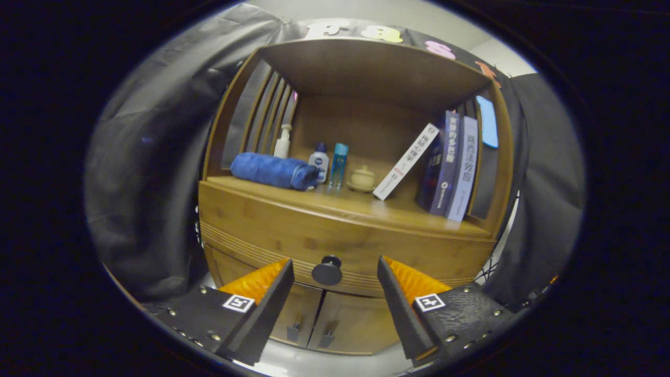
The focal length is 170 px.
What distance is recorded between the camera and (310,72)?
359mm

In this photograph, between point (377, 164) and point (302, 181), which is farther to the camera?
point (377, 164)

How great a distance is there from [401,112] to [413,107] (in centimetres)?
5.1

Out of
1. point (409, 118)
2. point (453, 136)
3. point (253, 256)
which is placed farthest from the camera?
point (409, 118)

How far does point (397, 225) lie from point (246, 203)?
21.6cm

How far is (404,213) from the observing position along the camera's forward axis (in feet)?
0.931

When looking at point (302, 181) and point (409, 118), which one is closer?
point (302, 181)

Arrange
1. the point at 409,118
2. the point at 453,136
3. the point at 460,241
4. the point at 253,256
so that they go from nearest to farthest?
the point at 460,241 → the point at 253,256 → the point at 453,136 → the point at 409,118

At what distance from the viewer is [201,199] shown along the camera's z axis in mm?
235

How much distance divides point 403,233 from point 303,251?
138 millimetres

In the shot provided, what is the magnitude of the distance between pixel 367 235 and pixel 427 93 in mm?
472

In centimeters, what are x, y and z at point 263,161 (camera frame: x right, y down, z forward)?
(-14.6, -7.6, 30.0)

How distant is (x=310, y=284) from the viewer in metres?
0.230

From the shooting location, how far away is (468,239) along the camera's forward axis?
0.202m

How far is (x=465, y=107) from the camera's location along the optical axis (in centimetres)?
30.8

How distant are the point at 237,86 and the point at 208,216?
301mm

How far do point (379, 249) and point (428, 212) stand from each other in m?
0.176

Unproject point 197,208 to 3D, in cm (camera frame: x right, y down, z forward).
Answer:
(-64.7, 6.6, 58.2)

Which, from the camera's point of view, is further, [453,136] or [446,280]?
[453,136]

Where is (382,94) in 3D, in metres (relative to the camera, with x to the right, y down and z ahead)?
(0.139, -0.369, 0.443)

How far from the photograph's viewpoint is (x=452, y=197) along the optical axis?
287mm

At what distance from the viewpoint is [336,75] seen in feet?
1.213

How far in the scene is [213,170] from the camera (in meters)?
0.264
